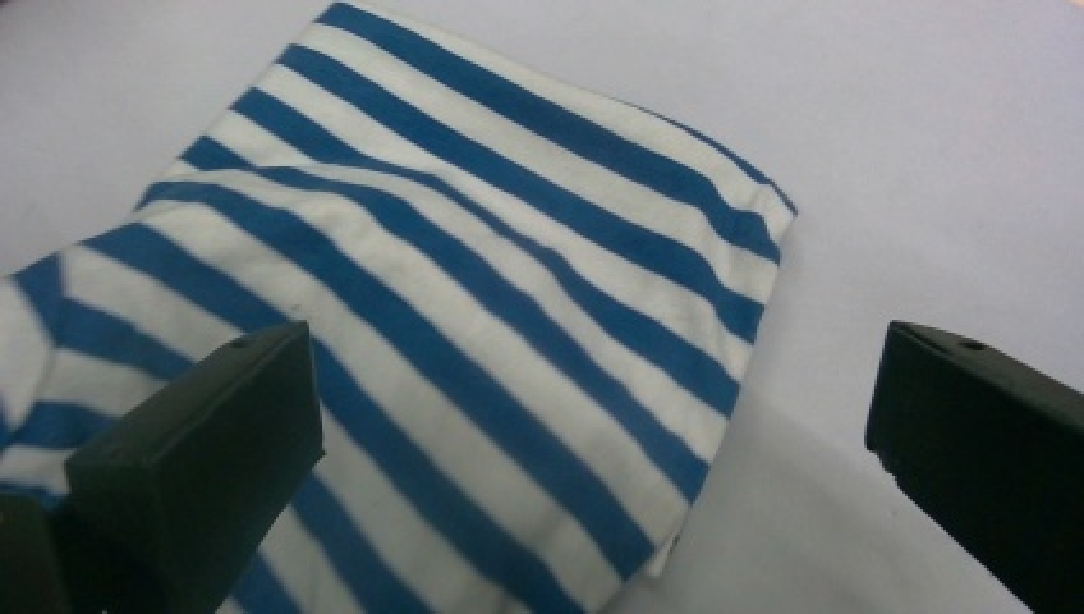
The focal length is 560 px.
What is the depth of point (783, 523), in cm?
11.8
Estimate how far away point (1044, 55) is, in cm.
15.6
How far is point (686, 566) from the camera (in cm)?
11.7
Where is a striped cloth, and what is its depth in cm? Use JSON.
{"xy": [512, 295], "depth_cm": 11.7}
